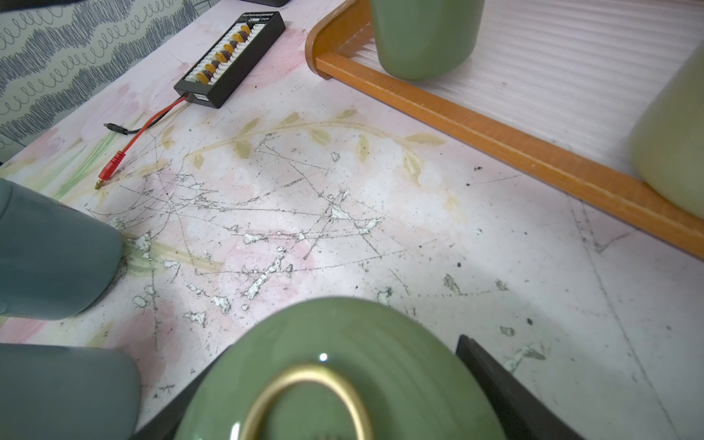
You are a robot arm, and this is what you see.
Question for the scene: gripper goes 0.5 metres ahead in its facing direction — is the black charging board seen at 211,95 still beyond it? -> no
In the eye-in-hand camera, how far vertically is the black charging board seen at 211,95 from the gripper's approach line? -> up by 0.077 metres
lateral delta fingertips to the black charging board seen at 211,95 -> left by 0.150 metres
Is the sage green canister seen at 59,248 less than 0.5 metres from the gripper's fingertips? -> yes
